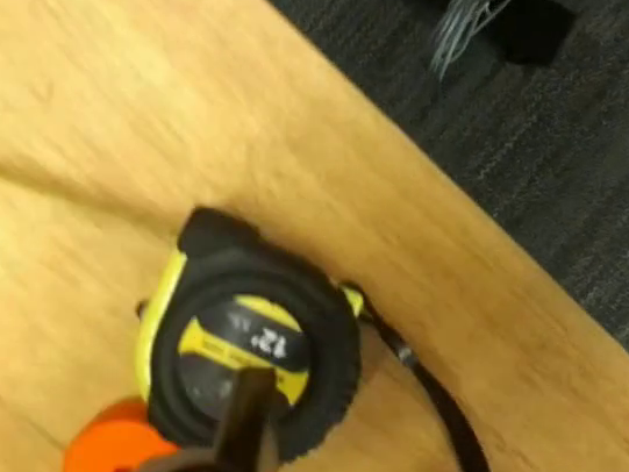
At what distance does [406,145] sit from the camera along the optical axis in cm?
25.6

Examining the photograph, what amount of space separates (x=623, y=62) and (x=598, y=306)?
34.3cm

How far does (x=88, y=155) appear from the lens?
257 millimetres

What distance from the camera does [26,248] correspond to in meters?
0.260

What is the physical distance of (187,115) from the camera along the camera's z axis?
0.256m

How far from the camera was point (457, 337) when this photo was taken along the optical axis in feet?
0.865

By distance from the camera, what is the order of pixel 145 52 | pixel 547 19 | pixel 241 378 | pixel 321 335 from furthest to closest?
pixel 547 19
pixel 145 52
pixel 321 335
pixel 241 378

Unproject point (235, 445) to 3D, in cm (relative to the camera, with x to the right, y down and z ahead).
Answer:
(-1.2, 3.1, 12.6)

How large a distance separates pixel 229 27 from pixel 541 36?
947 mm

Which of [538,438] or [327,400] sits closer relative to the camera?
[327,400]

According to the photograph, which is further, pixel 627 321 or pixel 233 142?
pixel 627 321

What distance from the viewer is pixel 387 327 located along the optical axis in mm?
259

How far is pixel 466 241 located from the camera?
0.260 m

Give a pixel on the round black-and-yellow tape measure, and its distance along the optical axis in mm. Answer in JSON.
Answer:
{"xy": [257, 323], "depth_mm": 225}

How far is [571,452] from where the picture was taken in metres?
0.268

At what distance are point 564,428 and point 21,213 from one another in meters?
0.181

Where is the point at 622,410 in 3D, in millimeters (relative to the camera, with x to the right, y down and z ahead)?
(99, 56, 267)

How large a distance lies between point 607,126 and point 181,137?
1.036 meters
